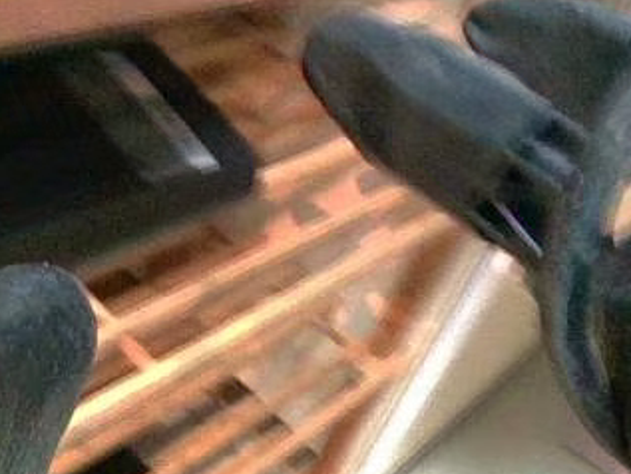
I'd like the distance from the camera to the spot at pixel (540, 146).
Approx. 12.5cm.
I'd like the distance from the camera to the spot at pixel (160, 277).
Approx. 38.8cm.
I'd like the distance from the camera to the spot at pixel (184, 222).
Approx. 37.5cm.
I'd like the distance from the camera to the spot at pixel (82, 307).
Approx. 9.6cm.
I'd like the distance from the camera to the spot at pixel (267, 174).
Approx. 41.7cm.
I'd like the distance from the camera to the spot at pixel (321, 152).
Approx. 44.2cm.
Tell me the distance from the viewpoint to the spot at pixel (548, 323).
Approx. 10.2cm.
I'm wondering how far the spot at pixel (540, 146) is from the spot at pixel (184, 222).
Approx. 26.8cm.
